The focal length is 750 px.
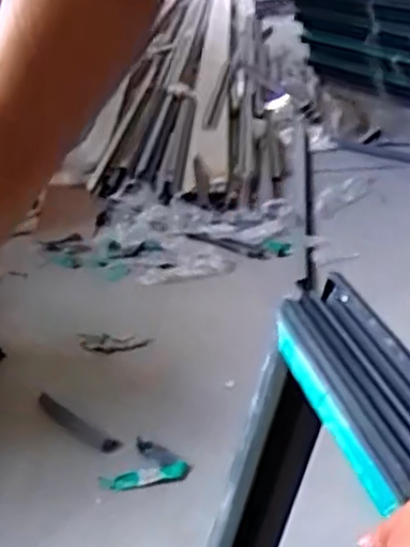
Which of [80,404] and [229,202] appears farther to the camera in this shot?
[229,202]

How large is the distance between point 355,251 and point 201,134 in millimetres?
984

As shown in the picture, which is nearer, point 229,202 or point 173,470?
point 173,470

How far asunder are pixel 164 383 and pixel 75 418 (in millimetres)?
183

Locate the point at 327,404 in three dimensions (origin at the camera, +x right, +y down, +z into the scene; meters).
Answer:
(0.094, 0.101, 0.577)

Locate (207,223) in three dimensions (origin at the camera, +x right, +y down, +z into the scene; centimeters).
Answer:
(0.5, -13.0, 197.1)

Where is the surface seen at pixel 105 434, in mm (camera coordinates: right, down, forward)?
(-173, 278, 1279)

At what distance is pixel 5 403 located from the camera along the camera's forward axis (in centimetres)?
139.8

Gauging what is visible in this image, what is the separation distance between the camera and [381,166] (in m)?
2.317

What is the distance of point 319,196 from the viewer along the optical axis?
7.041 feet

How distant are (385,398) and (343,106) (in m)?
2.179

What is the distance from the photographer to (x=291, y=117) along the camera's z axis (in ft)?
9.049

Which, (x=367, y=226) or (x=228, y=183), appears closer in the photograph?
(x=367, y=226)

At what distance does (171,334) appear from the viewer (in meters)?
1.566

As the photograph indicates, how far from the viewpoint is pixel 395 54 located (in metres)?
1.903

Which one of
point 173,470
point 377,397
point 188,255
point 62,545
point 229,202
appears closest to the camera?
point 377,397

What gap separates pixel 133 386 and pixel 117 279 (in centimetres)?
45.0

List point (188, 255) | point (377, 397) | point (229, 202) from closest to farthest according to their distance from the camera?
point (377, 397)
point (188, 255)
point (229, 202)

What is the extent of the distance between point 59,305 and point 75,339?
181mm

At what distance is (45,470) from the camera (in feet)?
4.010

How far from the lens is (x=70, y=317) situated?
1.673 meters

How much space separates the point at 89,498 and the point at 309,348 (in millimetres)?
662

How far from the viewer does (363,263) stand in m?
1.831
